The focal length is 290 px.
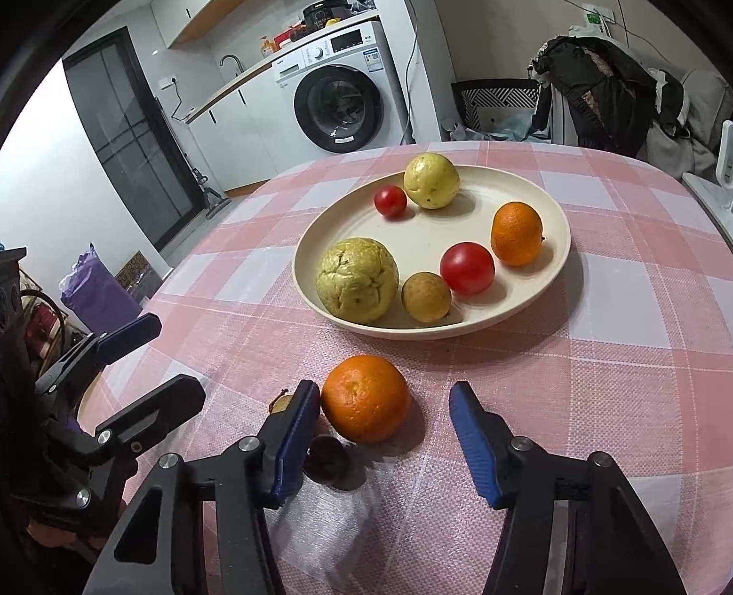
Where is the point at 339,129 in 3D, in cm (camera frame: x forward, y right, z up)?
(126.8, -14.4, 84.6)

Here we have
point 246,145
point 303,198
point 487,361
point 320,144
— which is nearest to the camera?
point 487,361

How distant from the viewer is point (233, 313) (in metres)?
0.234

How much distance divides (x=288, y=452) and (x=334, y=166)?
438mm

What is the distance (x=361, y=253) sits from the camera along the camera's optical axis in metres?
0.144

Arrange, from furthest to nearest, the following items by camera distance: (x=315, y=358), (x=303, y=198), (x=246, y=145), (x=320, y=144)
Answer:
(x=246, y=145)
(x=320, y=144)
(x=303, y=198)
(x=315, y=358)

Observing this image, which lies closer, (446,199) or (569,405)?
(569,405)

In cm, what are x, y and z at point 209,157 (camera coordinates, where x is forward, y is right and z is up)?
(188.0, -127.5, 114.5)

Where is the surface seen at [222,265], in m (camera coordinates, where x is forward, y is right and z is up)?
(0.308, -0.170, 0.039)

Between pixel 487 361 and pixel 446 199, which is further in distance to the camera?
pixel 446 199

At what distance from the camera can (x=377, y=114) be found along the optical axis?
108.1cm

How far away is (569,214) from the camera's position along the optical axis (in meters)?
0.190

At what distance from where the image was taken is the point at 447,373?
136 mm

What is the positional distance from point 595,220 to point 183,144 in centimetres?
255.6

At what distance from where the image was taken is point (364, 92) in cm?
101.7

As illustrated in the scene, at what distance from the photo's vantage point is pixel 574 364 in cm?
11.3

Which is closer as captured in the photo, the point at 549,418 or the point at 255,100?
the point at 549,418

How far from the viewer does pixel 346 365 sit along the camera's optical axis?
4.85 inches

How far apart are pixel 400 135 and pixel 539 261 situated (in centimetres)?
122.4

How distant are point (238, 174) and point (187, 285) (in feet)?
6.613

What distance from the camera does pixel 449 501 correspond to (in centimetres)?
9.3

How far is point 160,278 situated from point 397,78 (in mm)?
1505

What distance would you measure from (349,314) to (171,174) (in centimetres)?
243.3
